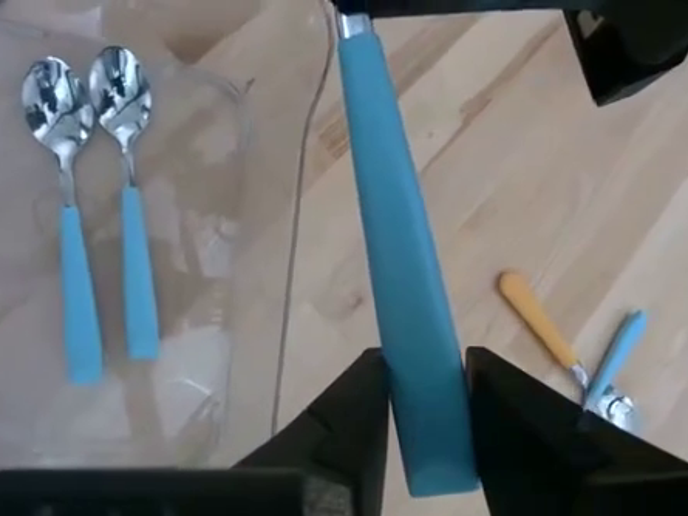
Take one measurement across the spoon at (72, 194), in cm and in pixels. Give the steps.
Actual size ≈ 15.9 cm
Opposite edges: (49, 57), (102, 365)
Apparent size = √((102 - 49)² + (365 - 57)²) = 313 px
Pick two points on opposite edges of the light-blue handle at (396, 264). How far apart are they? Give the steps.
Actual size ≈ 1.4 cm
Opposite edges: (369, 270), (436, 258)
Apparent size = √((436 - 369)² + (270 - 258)²) = 68 px
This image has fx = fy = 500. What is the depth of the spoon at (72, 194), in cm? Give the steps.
Depth = focal length · actual size / apparent size = 500 · 15.9 / 313 = 25.4 cm
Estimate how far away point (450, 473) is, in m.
0.088
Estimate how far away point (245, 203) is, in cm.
29.4
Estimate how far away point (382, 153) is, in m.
0.104
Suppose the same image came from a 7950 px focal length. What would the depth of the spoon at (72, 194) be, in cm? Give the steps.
Depth = focal length · actual size / apparent size = 7950 · 15.9 / 313 = 403.8 cm
